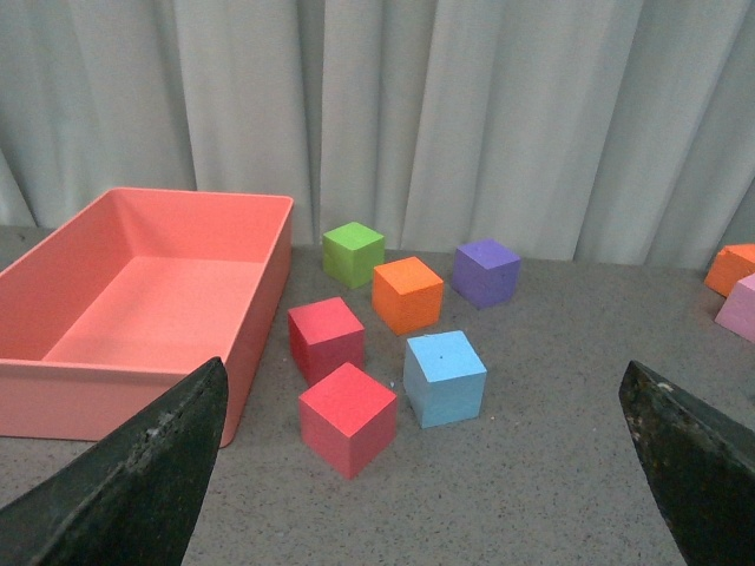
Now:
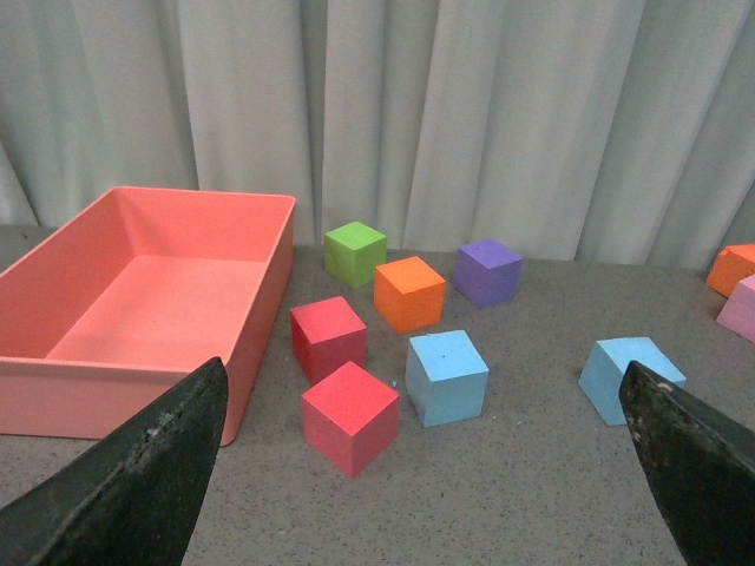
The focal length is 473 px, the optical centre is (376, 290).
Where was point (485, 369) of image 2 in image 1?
[483, 370]
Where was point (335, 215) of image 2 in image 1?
[333, 215]
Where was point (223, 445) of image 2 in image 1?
[222, 446]
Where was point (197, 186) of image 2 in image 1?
[195, 187]
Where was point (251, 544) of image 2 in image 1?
[249, 546]
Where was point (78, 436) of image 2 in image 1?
[75, 438]
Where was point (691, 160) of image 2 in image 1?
[690, 160]
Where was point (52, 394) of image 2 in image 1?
[49, 396]
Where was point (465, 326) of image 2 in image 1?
[463, 326]
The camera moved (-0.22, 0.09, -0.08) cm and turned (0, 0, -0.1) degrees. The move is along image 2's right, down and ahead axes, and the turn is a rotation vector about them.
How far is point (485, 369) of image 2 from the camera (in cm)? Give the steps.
Match in image 1: (483, 370)
Lens distortion: small
Without the rotation = (483, 370) rotated by (0, 0, 0.1) degrees = (483, 370)
Disparity in x = 483 - 485 = -2 px, too small to triangulate
Depth by eye ≈ 42.0 cm
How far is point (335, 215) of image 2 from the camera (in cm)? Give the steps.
Match in image 1: (333, 215)
Lens distortion: small
Without the rotation = (333, 215) rotated by (0, 0, 0.1) degrees = (333, 215)
Disparity in x = 333 - 335 = -2 px, too small to triangulate
Depth by eye ≈ 69.3 cm
